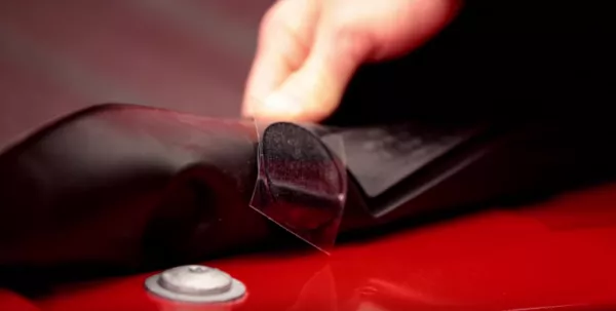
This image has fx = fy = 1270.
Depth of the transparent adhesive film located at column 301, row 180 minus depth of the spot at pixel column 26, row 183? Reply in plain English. 63 millimeters.
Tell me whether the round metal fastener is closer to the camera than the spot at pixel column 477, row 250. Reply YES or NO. YES.
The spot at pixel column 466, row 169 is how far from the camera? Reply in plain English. 396 millimeters, roughly.
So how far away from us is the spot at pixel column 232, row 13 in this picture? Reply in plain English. Roughly 423 millimeters.
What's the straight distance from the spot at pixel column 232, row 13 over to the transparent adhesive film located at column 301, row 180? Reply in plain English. Best guess: 80 millimeters.
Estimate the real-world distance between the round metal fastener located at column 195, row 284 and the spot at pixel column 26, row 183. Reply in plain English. My estimate is 48 millimeters.
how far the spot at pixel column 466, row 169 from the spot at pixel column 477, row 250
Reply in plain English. Roughly 34 millimeters in a straight line.
